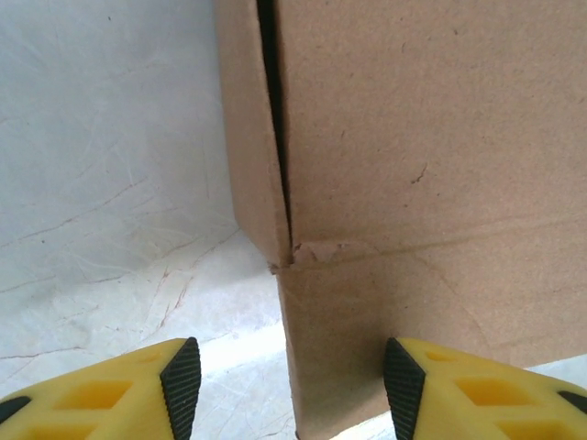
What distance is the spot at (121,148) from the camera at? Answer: It's 11.6 centimeters away.
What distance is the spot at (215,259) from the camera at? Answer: It's 13.0 centimeters away.
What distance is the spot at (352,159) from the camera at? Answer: It's 8.0 centimeters away.
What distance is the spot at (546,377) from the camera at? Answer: It's 6.7 centimeters away.
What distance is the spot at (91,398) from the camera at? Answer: It's 6.9 centimeters away.
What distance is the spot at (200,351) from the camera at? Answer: It's 13.4 centimeters away.
